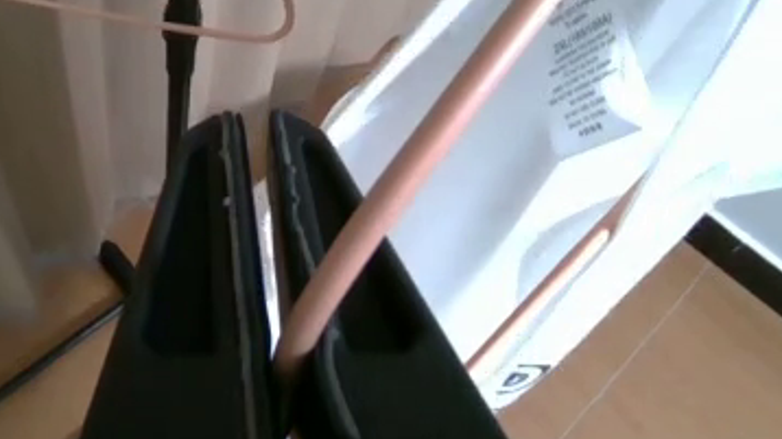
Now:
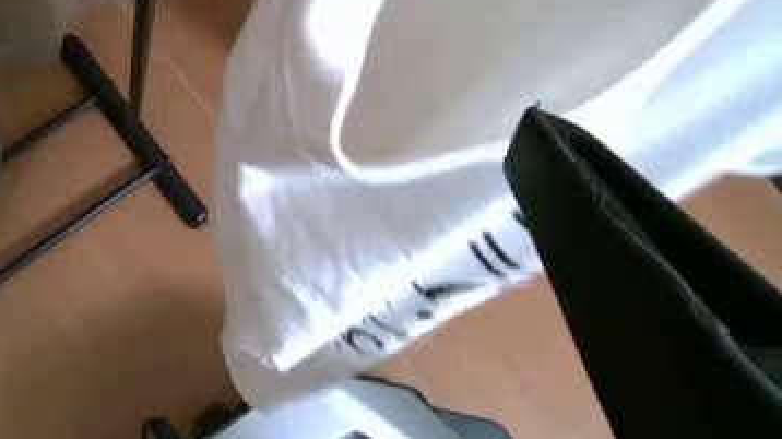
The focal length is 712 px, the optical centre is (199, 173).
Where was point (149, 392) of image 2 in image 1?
out of view
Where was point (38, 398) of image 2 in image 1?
out of view
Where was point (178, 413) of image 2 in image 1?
out of view
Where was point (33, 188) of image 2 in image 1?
[74, 388]
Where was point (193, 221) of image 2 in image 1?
hidden
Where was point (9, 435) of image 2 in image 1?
out of view
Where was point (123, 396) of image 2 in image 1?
out of view
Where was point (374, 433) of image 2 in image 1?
out of view
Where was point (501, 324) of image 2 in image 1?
out of view
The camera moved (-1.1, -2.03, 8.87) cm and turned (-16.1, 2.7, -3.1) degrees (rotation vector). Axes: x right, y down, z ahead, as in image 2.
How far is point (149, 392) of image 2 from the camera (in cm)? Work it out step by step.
In image 1: out of view, so can't triangulate
Estimated depth ≈ 112.9 cm
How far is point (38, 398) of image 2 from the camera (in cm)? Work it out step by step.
In image 1: out of view, so can't triangulate
Estimated depth ≈ 110.8 cm
